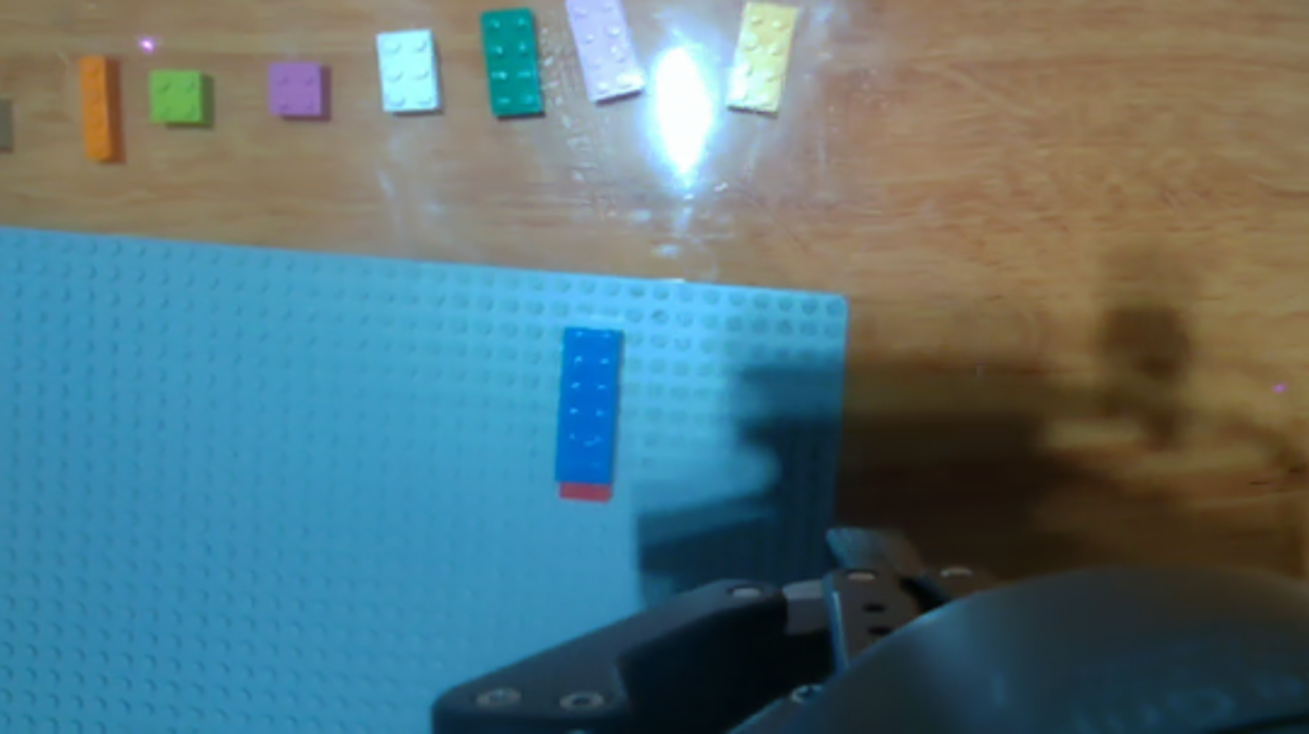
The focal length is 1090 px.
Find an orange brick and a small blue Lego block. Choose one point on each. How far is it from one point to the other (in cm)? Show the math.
Orange brick: pixel (98, 69), depth ~ 34.3 cm
Small blue Lego block: pixel (595, 345), depth ~ 34.9 cm
Offset across the image ~ 17.6 cm
Depth offset = 34.9 - 34.3 = 0.6 cm
Distance = sqrt(offset across the image**2 + depth offset**2) = sqrt(17.6**2 + 0.6**2) = 17.6 cm
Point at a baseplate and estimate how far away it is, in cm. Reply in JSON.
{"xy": [238, 536], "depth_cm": 35.8}
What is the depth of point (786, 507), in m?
0.353
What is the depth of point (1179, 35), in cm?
34.4
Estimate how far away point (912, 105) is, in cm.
34.7
